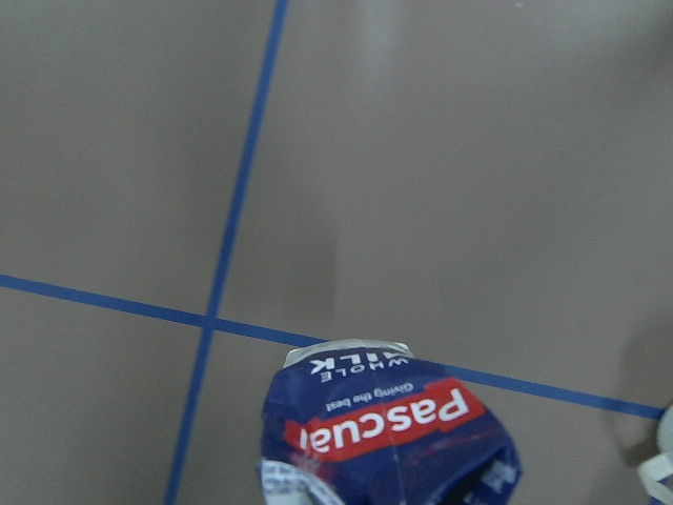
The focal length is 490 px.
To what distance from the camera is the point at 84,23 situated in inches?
15.94

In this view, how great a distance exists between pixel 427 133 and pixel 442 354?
185 millimetres

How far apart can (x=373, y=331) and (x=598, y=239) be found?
20.3 cm

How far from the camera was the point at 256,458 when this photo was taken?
1.362 ft

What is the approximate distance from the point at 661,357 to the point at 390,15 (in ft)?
1.197

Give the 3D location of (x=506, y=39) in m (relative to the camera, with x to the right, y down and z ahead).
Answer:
(0.140, -0.177, 0.402)

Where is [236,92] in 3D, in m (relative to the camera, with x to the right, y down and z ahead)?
(-0.083, -0.135, 0.406)

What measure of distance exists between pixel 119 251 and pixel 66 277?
0.164ft

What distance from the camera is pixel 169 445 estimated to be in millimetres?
416

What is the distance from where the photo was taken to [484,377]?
1.348 feet

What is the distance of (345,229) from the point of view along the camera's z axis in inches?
16.12

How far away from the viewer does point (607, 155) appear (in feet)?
1.327

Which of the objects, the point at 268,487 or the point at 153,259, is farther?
the point at 153,259

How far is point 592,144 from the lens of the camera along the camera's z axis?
15.91 inches

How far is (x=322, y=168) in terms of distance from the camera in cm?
40.8

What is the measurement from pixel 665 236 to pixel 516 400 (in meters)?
0.184

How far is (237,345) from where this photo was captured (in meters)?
0.412

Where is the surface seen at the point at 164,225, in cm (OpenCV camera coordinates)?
(-14.4, -2.4, 40.8)

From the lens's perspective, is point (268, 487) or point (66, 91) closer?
point (268, 487)

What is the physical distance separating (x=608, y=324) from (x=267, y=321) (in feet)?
0.939
